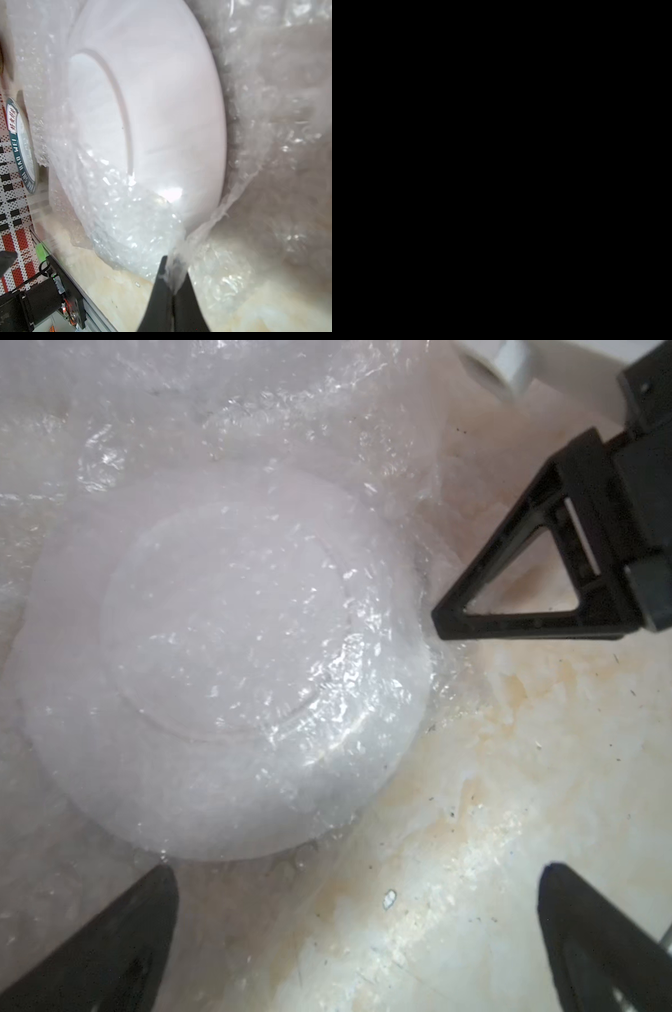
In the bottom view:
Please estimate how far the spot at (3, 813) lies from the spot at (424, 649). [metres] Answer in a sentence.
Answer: The direct distance between the spot at (3, 813) and the spot at (424, 649) works out to 0.210 metres.
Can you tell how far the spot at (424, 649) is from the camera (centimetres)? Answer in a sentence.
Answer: The distance between the lens and the spot at (424, 649) is 21.0 centimetres.
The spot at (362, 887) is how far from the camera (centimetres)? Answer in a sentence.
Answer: The spot at (362, 887) has a depth from the camera of 17.6 centimetres.
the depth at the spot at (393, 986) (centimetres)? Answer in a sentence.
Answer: The spot at (393, 986) is at a depth of 16.7 centimetres.
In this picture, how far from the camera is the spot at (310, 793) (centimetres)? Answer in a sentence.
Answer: The spot at (310, 793) has a depth from the camera of 18.2 centimetres.
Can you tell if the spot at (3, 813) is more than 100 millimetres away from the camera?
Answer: yes
